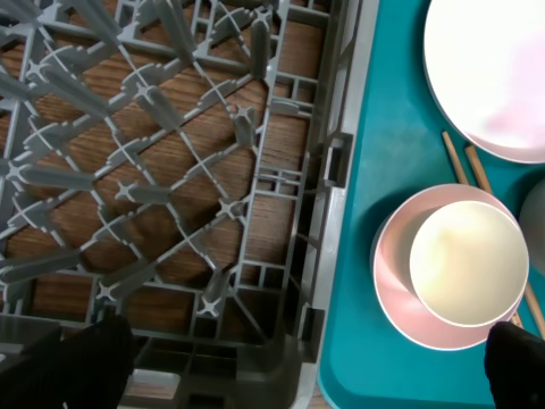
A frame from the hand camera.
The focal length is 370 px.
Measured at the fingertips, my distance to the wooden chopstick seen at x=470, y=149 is twenty-seven centimetres.
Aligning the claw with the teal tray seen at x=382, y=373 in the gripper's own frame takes six centimetres to the right and nineteen centimetres down.
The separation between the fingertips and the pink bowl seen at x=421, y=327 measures twenty-one centimetres.
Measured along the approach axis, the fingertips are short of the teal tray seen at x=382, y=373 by fourteen centimetres.
